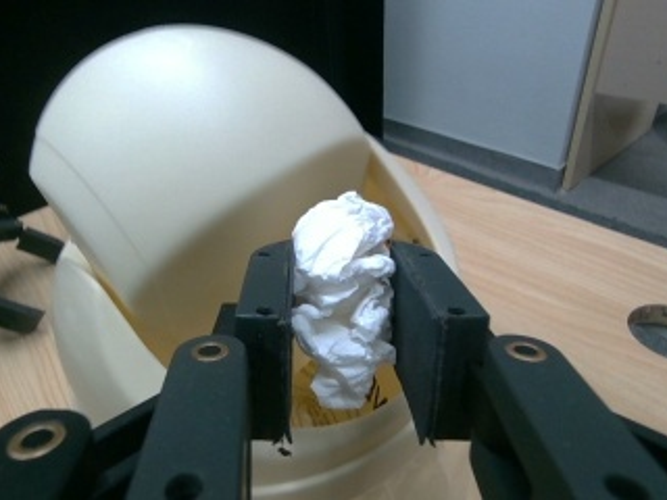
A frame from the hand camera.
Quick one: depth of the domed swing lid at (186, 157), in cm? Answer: About 10.7 centimetres.
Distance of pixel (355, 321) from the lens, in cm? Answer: About 9.5 centimetres.
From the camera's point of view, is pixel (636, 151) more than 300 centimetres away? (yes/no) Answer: No.
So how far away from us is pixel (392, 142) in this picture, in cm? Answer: About 194.1 centimetres.
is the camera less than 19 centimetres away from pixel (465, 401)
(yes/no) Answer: Yes.
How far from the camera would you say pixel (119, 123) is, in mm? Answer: About 106 millimetres.
